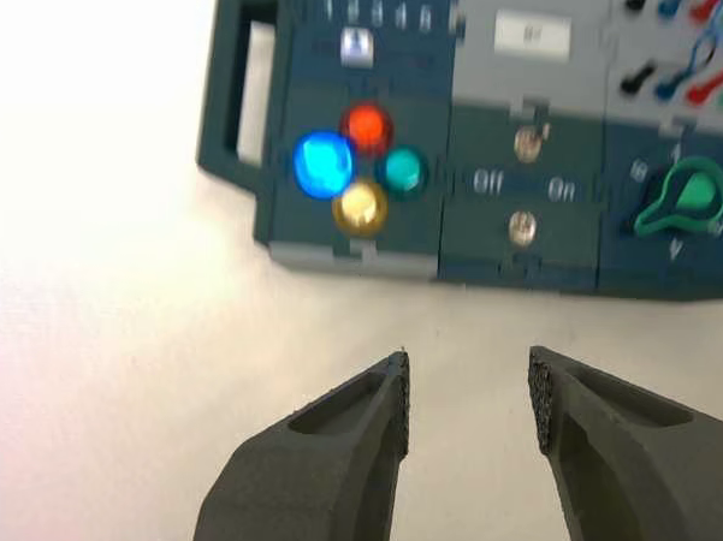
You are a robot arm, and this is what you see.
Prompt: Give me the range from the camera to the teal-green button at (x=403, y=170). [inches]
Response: 12.1 in

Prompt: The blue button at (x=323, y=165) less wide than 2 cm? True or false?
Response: false

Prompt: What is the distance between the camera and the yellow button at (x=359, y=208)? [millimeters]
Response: 303 mm

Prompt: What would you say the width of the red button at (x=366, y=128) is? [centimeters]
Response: 2.7 cm

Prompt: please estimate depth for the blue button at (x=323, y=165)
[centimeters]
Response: 30.3 cm

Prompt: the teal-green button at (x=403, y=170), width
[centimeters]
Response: 2.4 cm

